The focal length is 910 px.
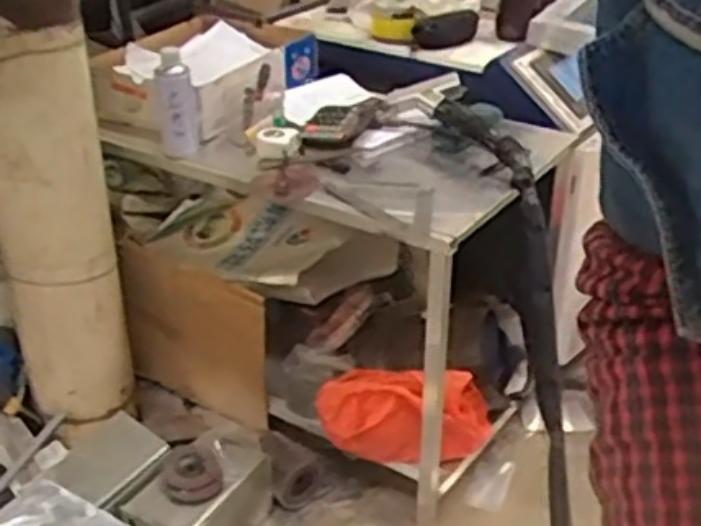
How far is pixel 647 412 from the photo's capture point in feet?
1.251

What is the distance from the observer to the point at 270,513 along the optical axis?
1.621 m

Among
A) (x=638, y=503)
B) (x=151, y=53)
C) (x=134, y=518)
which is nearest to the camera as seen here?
(x=638, y=503)

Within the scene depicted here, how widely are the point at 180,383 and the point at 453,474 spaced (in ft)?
1.964

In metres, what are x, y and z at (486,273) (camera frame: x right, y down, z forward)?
(0.254, 0.020, 1.726)

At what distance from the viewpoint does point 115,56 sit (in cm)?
171.6

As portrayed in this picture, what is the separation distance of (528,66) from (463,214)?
508 mm

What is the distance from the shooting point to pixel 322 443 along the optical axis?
70.98 inches

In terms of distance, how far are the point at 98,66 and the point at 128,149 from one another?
6.85 inches

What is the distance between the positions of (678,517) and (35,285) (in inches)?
54.72

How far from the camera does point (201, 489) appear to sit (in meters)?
1.524

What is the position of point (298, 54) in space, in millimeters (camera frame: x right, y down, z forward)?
(-107, -425, 1856)

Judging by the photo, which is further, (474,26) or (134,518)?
(474,26)

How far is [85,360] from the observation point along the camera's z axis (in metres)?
1.692

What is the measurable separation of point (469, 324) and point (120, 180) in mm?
1145

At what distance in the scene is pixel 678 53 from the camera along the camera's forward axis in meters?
0.228

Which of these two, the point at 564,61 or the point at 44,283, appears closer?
the point at 44,283

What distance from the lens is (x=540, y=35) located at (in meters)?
1.806

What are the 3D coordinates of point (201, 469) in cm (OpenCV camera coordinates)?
(-25.4, 35.3, 154.7)

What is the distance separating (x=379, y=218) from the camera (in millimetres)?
1414

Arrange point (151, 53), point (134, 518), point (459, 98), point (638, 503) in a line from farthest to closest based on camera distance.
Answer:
point (151, 53) > point (459, 98) > point (134, 518) > point (638, 503)

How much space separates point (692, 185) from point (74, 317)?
1.548 m

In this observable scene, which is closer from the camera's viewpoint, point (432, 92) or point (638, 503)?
point (638, 503)
